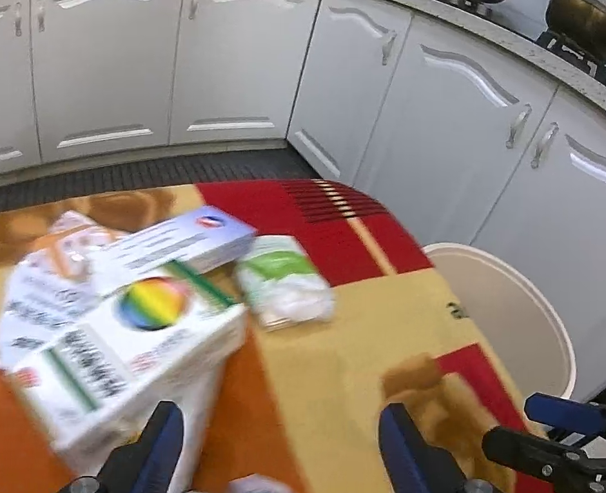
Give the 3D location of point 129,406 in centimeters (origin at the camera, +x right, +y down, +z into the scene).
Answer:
(-6.8, 6.0, 13.5)

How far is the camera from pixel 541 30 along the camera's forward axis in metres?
1.046

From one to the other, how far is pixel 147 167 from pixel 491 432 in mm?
1348

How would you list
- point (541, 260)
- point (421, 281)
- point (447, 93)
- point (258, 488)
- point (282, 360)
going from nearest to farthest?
point (258, 488)
point (282, 360)
point (421, 281)
point (541, 260)
point (447, 93)

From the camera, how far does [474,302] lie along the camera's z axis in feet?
1.858

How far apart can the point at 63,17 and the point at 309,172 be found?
3.338 feet

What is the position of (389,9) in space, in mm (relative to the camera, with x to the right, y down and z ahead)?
(244, -670, 951)

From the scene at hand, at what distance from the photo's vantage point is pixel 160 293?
175 mm

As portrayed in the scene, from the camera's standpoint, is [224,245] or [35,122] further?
[35,122]

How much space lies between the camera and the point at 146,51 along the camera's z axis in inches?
42.08

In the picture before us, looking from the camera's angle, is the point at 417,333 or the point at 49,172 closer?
the point at 417,333

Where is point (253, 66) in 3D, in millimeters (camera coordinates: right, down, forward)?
(-162, -635, 1281)

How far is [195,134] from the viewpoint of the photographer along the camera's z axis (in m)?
1.358

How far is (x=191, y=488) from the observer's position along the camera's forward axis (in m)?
0.166

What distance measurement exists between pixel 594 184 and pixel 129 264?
2.461 ft

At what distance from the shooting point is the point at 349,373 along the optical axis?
0.804 ft

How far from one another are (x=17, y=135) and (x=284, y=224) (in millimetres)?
1161

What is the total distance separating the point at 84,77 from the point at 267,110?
666mm

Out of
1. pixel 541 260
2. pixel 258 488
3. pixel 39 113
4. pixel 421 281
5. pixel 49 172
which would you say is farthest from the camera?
pixel 49 172

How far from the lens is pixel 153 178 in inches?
49.46

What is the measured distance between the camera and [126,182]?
121.2cm

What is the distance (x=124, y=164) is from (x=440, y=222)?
104.3 cm

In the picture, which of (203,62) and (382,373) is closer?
(382,373)
